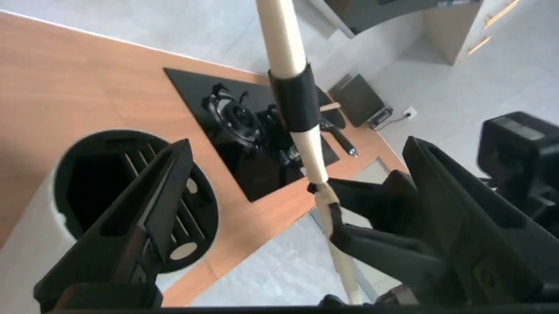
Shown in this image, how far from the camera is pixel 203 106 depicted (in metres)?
0.673

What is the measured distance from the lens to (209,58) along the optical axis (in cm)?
80.4

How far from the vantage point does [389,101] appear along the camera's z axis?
186.6cm

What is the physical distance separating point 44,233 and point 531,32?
6.853 ft

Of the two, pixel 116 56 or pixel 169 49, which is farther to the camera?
pixel 169 49

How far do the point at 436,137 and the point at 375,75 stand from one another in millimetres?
556

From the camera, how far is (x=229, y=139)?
2.227ft

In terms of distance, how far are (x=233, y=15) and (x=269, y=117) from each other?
29.7 cm

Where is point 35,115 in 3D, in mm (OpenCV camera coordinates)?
(-339, -60, 394)

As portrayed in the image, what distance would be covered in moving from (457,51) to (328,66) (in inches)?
28.15

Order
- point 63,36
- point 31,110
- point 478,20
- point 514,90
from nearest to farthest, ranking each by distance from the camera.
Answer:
point 31,110, point 63,36, point 478,20, point 514,90

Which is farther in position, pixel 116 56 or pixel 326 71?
pixel 326 71

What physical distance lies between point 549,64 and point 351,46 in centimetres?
106.1

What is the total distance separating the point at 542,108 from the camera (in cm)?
150.3

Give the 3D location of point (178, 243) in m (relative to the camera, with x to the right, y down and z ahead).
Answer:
(-0.080, 0.069, 0.229)

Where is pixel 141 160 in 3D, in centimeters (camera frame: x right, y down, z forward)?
(-12.0, 0.1, 24.9)

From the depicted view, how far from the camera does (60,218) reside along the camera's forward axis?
0.174 m

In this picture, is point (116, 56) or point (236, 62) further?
point (236, 62)

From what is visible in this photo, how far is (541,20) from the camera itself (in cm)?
144.3

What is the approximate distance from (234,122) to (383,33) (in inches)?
41.54

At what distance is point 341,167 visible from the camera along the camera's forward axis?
113.1cm

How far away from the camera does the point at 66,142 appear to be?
16.17 inches

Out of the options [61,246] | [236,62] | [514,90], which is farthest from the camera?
[514,90]
